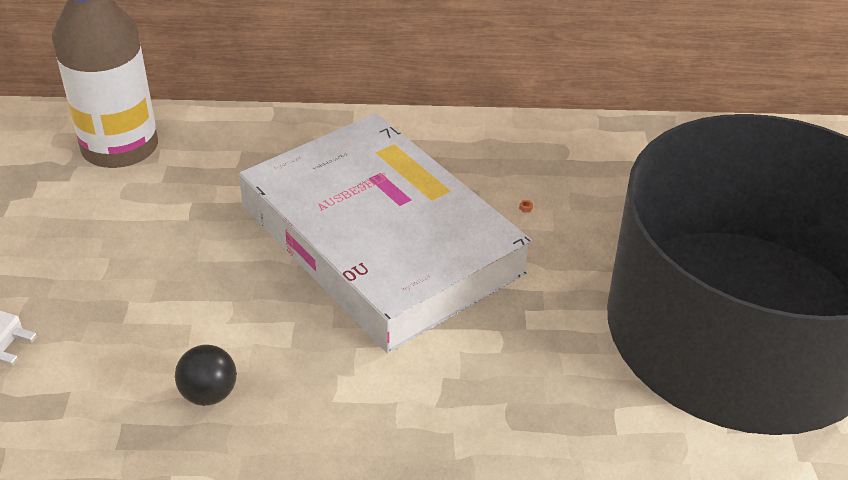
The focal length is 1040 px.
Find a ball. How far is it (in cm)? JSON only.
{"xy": [205, 375], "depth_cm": 66.5}
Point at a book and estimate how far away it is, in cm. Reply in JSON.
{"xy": [384, 229], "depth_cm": 77.0}
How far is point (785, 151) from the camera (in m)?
0.762
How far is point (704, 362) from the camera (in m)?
0.659
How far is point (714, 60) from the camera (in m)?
1.255
